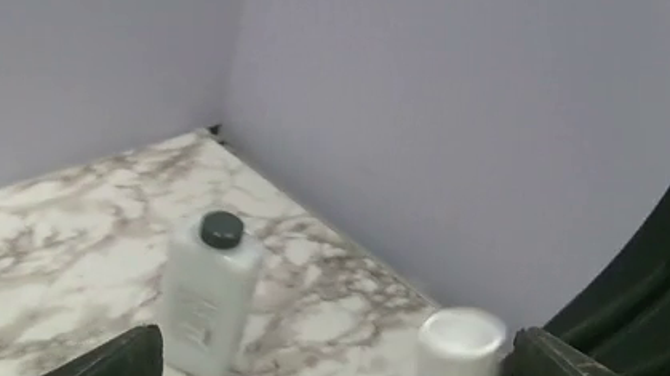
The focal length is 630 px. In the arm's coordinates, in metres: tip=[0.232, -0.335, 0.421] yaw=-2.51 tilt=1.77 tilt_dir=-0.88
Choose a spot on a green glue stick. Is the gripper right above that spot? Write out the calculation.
Green glue stick: pixel (459, 343)
Going straight down, the gripper lands: below the image
Error right in the image ≈ 0.028 m
Error up in the image ≈ -0.001 m
Image right, in the arm's axes = (cos(yaw), sin(yaw)) = (cos(-2.51), sin(-2.51)) = (-0.807, -0.590)
Image up, in the arm's axes = (-sin(yaw), cos(yaw)) = (0.590, -0.807)
Move = error right * image right + error up * image up = 0.028 * (-0.807, -0.590) + (-0.001) * (0.590, -0.807) = (-0.023, -0.016) m
Goal = tip + move = (0.232, -0.335) + (-0.023, -0.016) = (0.209, -0.351) m
Distance to move = sqrt((-0.023)^2 + (-0.016)^2) = 0.028 m
Lined up (within 0.02 m)? 0.028 >= 0.02, so no
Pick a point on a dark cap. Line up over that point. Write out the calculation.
Dark cap: pixel (221, 231)
Going straight down, the gripper lands: below the image
Error right in the image ≈ -0.047 m
Error up in the image ≈ 0.315 m
Image right, in the arm's axes = (cos(yaw), sin(yaw)) = (cos(-2.51), sin(-2.51)) = (-0.807, -0.590)
Image up, in the arm's axes = (-sin(yaw), cos(yaw)) = (0.590, -0.807)
Move = error right * image right + error up * image up = -0.047 * (-0.807, -0.590) + 0.315 * (0.590, -0.807) = (0.224, -0.226) m
Goal = tip + move = (0.232, -0.335) + (0.224, -0.226) = (0.456, -0.561) m
Distance to move = sqrt(0.224^2 + (-0.226)^2) = 0.318 m
Lined up to begin with (within 0.02 m)? 0.318 >= 0.02, so no
